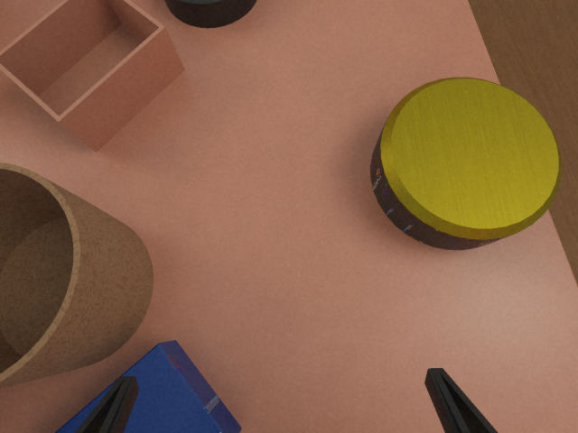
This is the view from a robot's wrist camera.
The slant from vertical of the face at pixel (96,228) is 0°.
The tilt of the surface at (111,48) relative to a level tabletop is 0°.
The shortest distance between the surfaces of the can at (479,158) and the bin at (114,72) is 12.7 centimetres.
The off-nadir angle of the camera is 16°.
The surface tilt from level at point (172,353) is 89°.
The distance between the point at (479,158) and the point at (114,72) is 18.5 centimetres.
